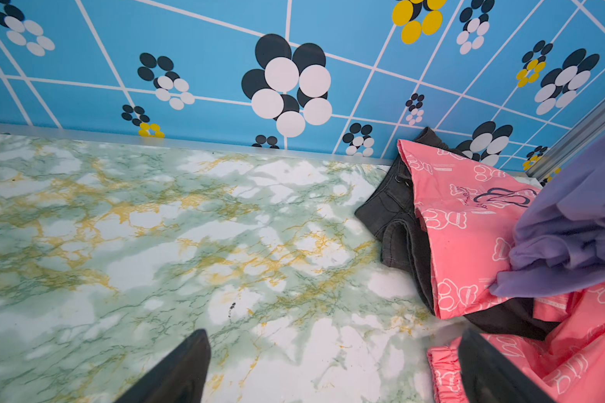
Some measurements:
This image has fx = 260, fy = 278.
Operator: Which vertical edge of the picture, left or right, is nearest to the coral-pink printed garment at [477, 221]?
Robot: right
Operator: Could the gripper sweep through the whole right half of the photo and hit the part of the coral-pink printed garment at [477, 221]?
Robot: yes
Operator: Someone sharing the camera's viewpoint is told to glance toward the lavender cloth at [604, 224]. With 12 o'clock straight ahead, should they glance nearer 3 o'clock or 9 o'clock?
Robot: 3 o'clock
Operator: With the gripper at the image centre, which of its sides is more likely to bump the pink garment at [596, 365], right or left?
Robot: right
